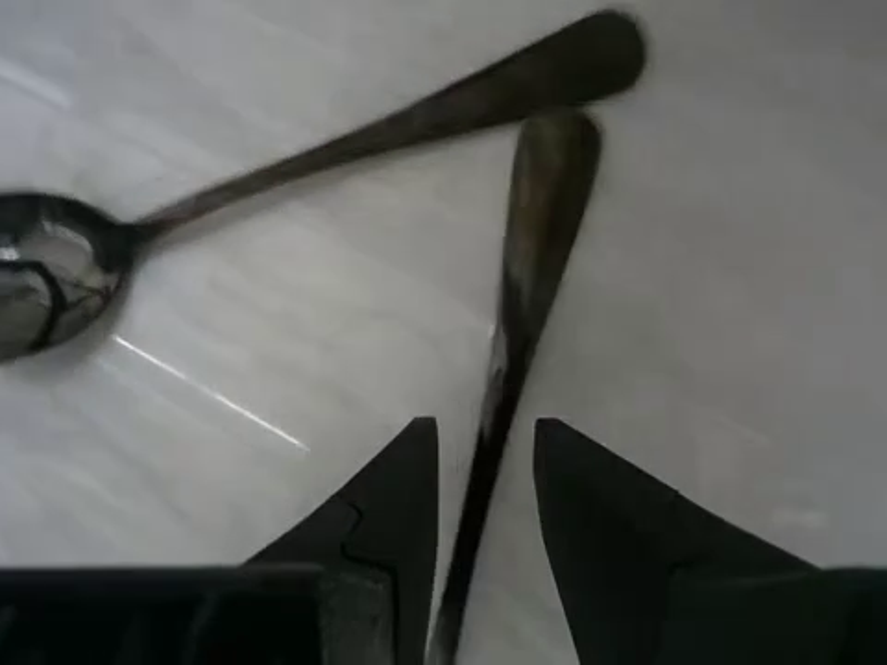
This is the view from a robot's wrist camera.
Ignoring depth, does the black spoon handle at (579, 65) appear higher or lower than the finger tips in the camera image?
In the camera image, the black spoon handle at (579, 65) appears higher than the finger tips.

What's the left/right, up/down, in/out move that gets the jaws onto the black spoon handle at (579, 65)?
Roughly 1.9 centimetres right, 6.6 centimetres up and 3.7 centimetres forward.

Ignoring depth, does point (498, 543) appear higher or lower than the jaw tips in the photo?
Point (498, 543) is lower in the photo.

